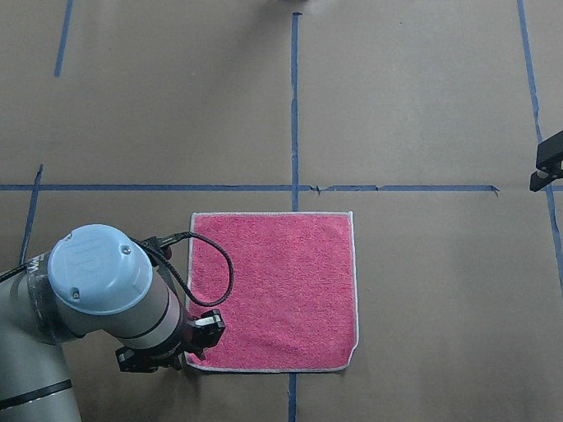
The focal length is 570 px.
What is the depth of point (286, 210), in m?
0.880
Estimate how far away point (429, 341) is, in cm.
81.5
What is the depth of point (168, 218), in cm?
88.2
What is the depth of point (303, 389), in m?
0.787
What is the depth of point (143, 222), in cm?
87.8
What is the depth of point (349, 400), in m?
0.785
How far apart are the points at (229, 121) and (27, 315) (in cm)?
53.5
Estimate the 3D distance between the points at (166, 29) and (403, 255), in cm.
57.5
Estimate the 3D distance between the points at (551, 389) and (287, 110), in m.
0.583
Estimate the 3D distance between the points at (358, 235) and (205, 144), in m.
0.289
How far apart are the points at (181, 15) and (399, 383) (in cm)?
73.6
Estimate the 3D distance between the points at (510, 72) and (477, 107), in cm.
9.9
